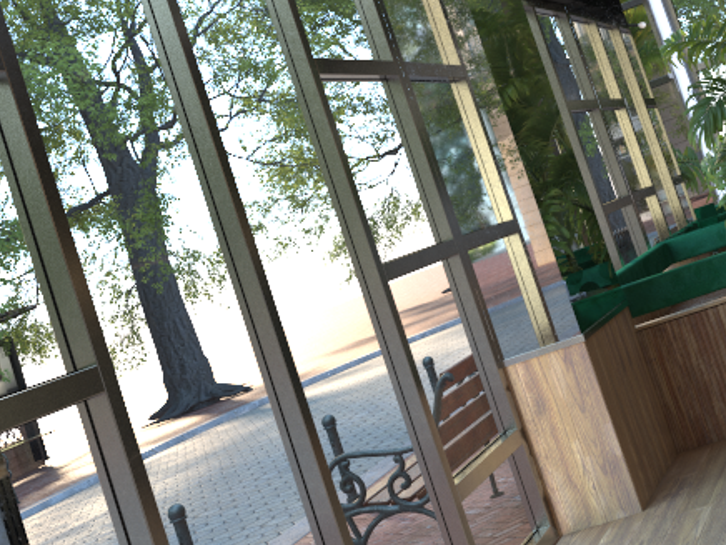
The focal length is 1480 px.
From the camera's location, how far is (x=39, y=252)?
373 centimetres

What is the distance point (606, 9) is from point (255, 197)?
5.77 m

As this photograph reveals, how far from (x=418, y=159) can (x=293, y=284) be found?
1.60 meters

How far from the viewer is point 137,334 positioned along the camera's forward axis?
4.03 meters

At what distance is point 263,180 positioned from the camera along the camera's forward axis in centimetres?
500

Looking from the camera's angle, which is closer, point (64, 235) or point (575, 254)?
point (64, 235)

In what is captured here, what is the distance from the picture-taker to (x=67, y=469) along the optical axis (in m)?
3.60

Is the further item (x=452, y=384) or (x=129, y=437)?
(x=452, y=384)

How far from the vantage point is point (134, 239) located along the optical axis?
4.15 meters

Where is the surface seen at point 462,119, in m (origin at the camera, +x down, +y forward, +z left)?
(-0.66, 6.40, -0.43)

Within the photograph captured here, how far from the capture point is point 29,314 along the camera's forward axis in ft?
11.9

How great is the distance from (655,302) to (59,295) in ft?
13.5

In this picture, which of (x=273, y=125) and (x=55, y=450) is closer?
(x=55, y=450)

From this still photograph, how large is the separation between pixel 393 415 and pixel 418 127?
5.03ft

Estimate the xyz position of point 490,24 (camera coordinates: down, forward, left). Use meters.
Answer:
(-1.11, 6.57, -0.56)

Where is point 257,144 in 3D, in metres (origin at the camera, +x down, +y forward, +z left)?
(-0.43, 5.04, 0.35)

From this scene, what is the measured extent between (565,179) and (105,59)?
10.3 ft

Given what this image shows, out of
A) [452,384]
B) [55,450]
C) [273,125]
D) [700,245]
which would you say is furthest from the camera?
[700,245]

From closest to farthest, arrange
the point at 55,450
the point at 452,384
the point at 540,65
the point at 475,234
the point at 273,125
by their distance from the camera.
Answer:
the point at 55,450 → the point at 273,125 → the point at 452,384 → the point at 475,234 → the point at 540,65

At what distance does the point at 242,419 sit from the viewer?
4.40 m

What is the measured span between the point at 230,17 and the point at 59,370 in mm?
1853

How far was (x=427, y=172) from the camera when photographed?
6.41m

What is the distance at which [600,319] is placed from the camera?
6.71m
